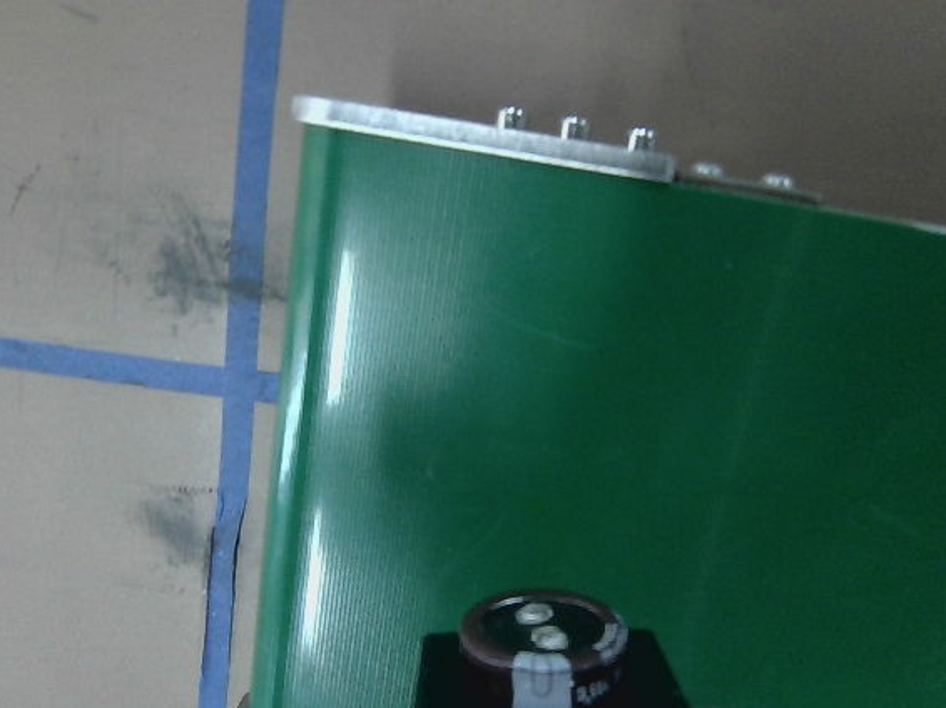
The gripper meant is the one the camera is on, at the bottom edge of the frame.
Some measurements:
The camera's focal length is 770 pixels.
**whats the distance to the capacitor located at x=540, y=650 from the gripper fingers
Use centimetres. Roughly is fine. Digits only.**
4

